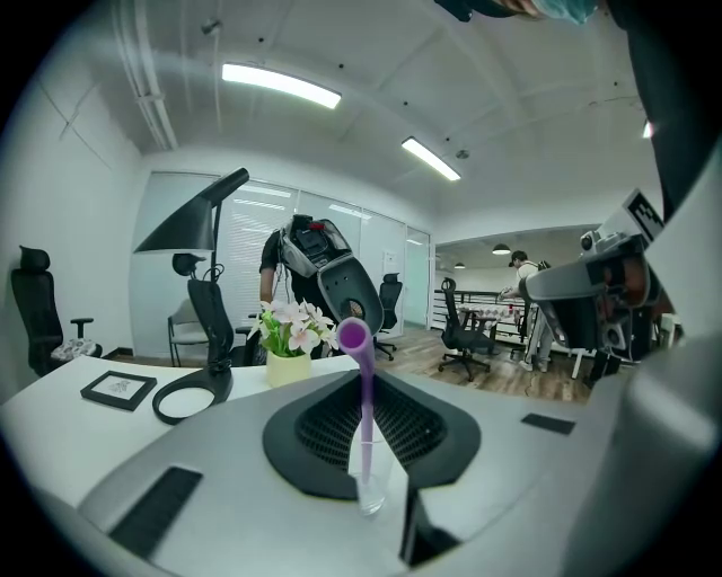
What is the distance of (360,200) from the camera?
2.77 metres

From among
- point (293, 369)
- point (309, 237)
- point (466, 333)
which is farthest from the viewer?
point (466, 333)

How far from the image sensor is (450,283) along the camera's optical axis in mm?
1931

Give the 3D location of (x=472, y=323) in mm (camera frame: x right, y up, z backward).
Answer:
(1619, -535, -2245)

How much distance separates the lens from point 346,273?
983mm

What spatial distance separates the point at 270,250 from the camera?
3.122 ft

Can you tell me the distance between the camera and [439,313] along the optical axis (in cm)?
400.1

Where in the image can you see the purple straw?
[367, 378]

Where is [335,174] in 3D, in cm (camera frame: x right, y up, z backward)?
(-44.9, 189.5, -250.0)

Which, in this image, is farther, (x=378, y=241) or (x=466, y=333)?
(x=378, y=241)

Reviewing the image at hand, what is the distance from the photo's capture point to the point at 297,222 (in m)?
0.88

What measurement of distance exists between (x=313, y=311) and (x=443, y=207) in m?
4.39

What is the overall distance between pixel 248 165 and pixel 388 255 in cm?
272.5

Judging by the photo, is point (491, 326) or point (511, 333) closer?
point (491, 326)

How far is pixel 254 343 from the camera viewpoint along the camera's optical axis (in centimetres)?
88.4

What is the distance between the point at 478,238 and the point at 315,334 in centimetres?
394.4

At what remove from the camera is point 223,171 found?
5.396 feet

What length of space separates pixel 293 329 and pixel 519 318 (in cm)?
294.7
